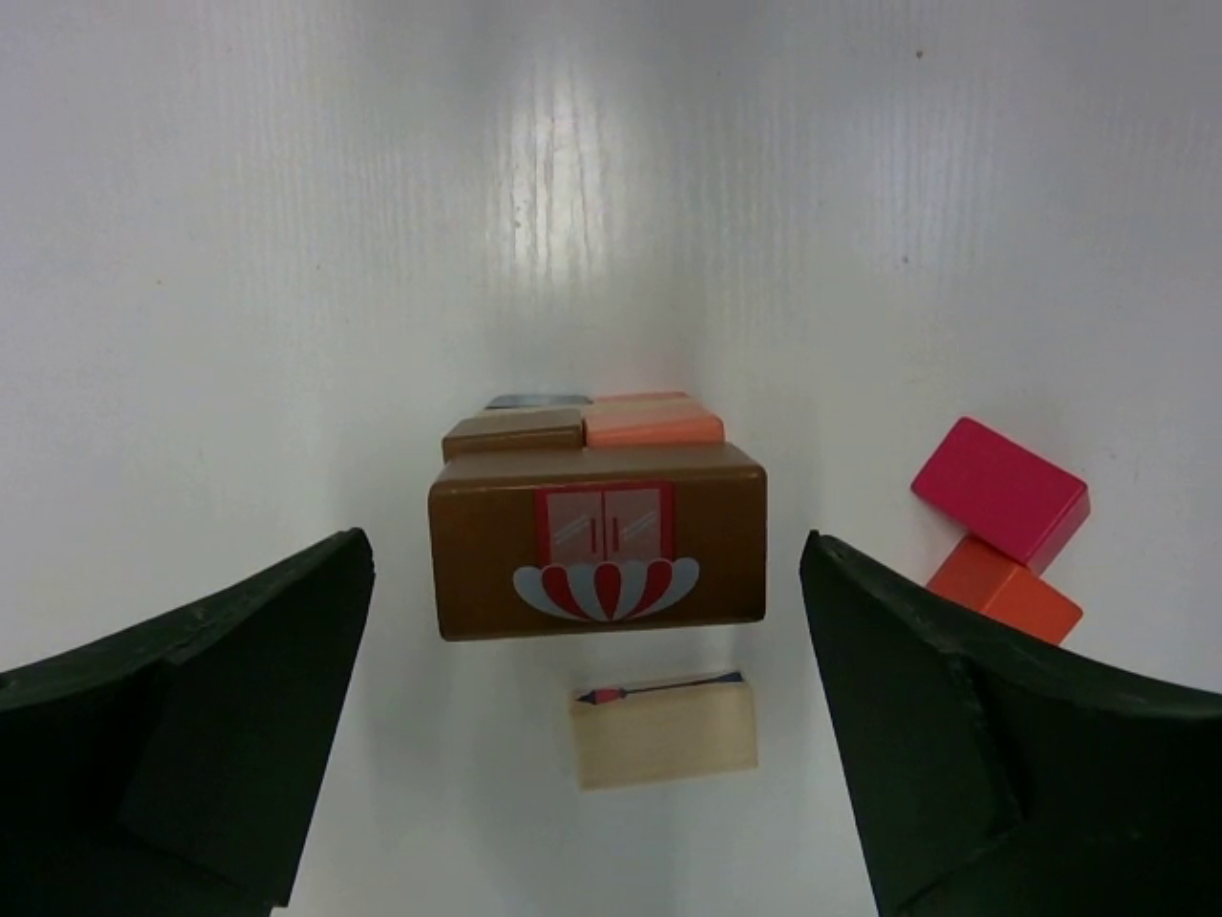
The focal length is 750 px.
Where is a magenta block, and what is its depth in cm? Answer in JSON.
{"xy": [1007, 495], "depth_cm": 22.6}
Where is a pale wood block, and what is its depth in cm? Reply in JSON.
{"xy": [694, 730], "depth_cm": 24.1}
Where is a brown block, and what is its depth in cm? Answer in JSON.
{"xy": [634, 535], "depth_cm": 13.2}
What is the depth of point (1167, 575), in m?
0.25
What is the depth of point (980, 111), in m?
0.22
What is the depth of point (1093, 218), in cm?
22.9
